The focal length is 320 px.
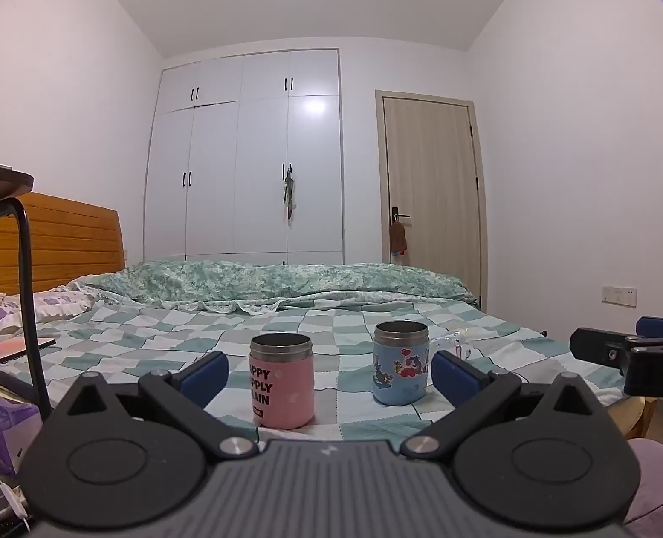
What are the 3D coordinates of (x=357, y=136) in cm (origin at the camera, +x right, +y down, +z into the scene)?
(21.3, -106.9, 241.6)

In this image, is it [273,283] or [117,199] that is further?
[117,199]

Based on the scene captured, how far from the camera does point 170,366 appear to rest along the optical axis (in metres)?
0.529

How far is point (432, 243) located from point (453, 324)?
5.695 ft

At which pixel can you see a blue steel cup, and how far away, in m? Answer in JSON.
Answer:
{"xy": [400, 364], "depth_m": 0.403}

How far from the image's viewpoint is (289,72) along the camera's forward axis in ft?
7.802

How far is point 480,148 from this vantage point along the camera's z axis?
2.426 metres

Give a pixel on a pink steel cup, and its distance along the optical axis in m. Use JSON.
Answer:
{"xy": [282, 383], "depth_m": 0.347}

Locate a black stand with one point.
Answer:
[25,289]

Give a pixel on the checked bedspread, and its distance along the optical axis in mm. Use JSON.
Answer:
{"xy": [162, 332], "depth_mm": 819}

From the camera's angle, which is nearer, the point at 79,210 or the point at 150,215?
the point at 79,210

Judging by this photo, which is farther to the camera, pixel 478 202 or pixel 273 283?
pixel 478 202

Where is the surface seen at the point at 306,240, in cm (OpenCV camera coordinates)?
(-19.0, -22.0, 244.0)

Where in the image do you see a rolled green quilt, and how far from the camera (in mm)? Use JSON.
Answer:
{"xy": [268, 285], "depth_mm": 1292}

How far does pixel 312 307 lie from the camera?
1180mm

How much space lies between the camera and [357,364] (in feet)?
1.945

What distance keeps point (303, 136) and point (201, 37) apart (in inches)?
57.48

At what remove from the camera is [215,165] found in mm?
2405

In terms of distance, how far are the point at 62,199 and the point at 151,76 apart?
65.62 inches

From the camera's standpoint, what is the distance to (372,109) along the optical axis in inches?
94.76

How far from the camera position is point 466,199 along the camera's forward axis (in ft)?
8.006

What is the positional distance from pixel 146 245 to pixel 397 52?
9.322 ft
